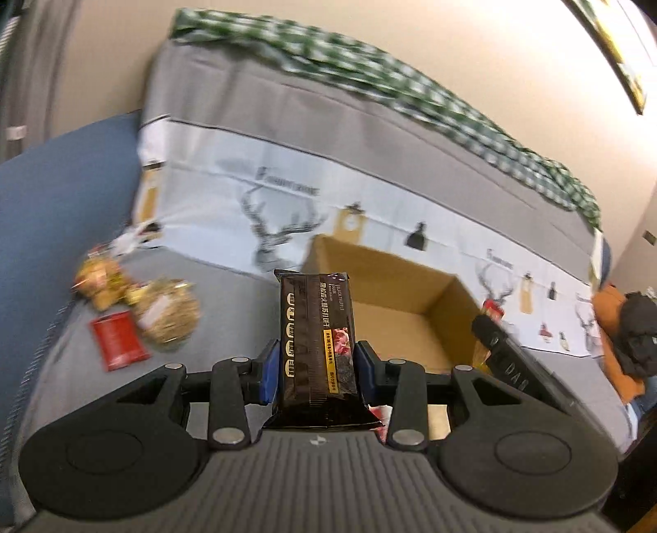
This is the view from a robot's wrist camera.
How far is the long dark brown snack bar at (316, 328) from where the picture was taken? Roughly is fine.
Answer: 15cm
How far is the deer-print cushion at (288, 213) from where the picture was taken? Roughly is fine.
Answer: 61cm
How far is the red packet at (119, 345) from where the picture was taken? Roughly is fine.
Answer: 29cm
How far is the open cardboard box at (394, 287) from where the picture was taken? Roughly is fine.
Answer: 51cm
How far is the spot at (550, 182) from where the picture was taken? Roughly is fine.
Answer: 75cm
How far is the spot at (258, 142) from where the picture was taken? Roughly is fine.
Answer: 56cm
